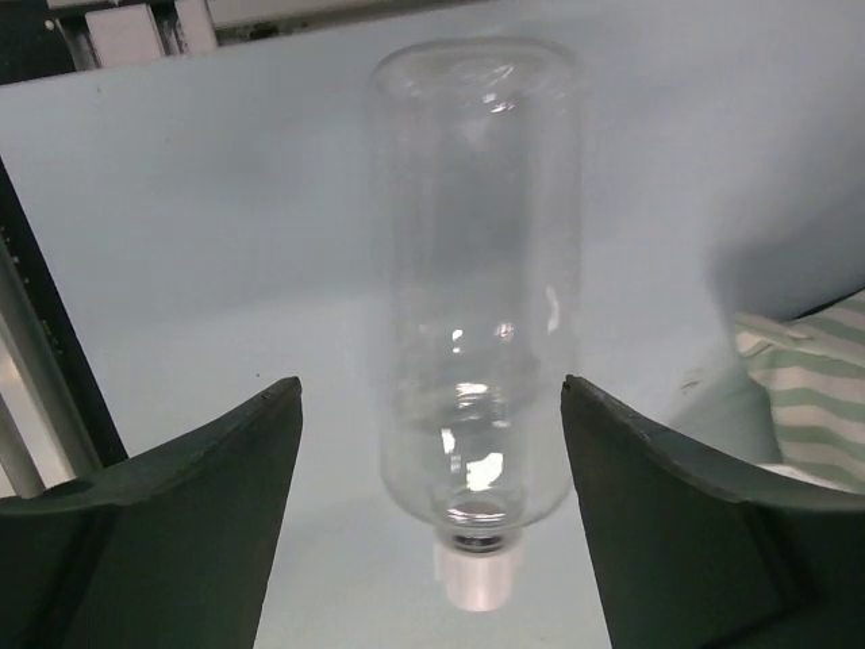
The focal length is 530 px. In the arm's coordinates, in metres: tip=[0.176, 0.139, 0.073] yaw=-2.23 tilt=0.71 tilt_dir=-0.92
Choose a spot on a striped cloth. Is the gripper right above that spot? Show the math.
Striped cloth: at (806, 361)
Spot straight below the gripper: (397, 341)
Error right in the picture ≈ 0.155 m
Error up in the picture ≈ -0.007 m
Picture right, in the arm's axes = (cos(yaw), sin(yaw)) = (cos(-2.23), sin(-2.23)) = (-0.612, -0.790)
Picture up, in the arm's axes = (-sin(yaw), cos(yaw)) = (0.790, -0.612)
Move = error right × picture right + error up × picture up = 0.155 × (-0.612, -0.790) + (-0.007) × (0.790, -0.612) = (-0.100, -0.118) m
Target = tip + move = (0.176, 0.139) + (-0.100, -0.118) = (0.076, 0.021) m
Distance to move = √((-0.100)² + (-0.118)²) = 0.155 m
Lined up (within 0.02 m)? 0.155 ≥ 0.02, so no
